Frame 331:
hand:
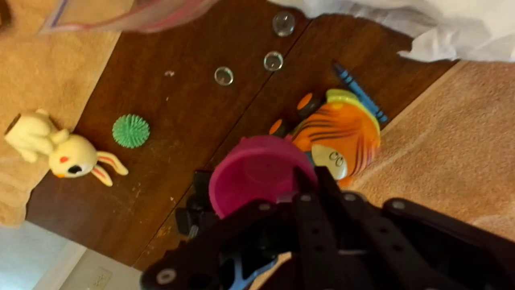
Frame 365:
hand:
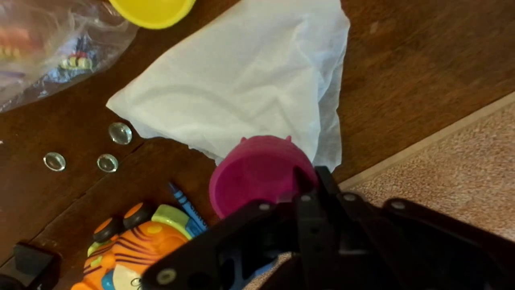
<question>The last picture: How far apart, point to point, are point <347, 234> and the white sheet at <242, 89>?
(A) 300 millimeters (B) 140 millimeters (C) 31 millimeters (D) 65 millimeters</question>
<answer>B</answer>
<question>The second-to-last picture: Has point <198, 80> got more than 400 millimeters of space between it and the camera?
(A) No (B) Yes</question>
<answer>A</answer>
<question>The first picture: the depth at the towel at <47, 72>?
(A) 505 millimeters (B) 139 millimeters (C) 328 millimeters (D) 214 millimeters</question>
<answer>C</answer>
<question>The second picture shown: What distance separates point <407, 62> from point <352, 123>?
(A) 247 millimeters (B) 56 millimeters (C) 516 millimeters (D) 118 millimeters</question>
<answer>B</answer>
